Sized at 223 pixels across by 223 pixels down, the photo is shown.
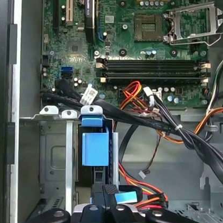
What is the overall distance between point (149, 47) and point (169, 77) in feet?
0.210

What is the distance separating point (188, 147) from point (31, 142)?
19.6 centimetres

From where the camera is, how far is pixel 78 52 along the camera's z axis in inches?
12.31

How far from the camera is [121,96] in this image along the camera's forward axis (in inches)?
12.11

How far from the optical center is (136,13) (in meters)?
0.322

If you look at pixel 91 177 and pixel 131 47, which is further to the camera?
pixel 131 47

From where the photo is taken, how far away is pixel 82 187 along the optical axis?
0.171m

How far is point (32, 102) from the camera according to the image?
0.829ft

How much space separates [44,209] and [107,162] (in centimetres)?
14.4

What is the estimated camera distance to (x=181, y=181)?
1.092ft

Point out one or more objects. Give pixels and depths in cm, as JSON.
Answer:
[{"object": "motherboard", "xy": [133, 35], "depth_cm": 32.1}, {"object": "disk", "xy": [95, 144], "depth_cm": 16.9}]

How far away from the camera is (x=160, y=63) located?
313 mm

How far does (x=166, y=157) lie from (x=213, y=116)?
0.295ft

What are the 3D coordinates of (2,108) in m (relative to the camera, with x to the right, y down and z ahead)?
(-0.080, -0.003, 0.148)

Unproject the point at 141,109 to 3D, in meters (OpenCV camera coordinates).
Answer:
(0.036, -0.003, 0.266)

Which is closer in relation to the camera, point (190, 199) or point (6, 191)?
point (6, 191)

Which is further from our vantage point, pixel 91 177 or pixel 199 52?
pixel 199 52

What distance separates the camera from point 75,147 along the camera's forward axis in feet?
0.563
